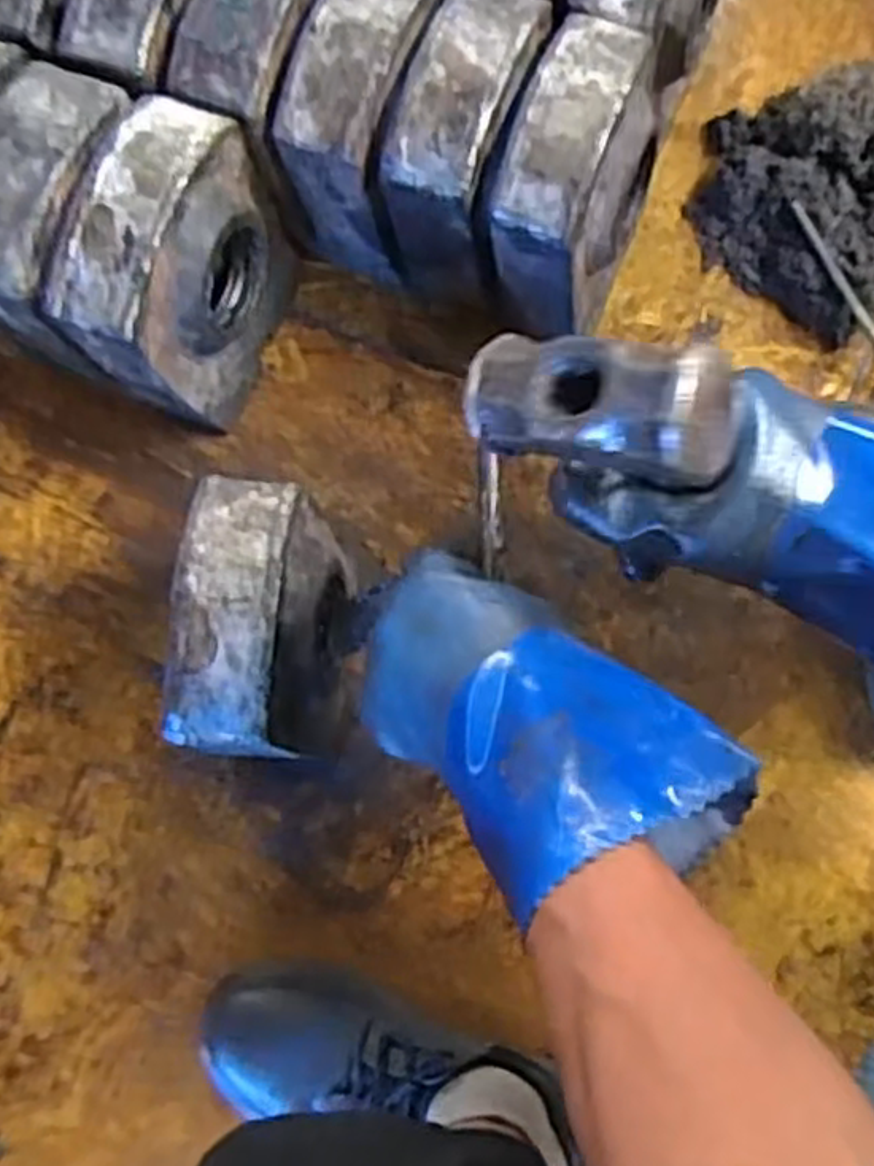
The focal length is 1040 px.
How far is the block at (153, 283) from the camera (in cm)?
74.6
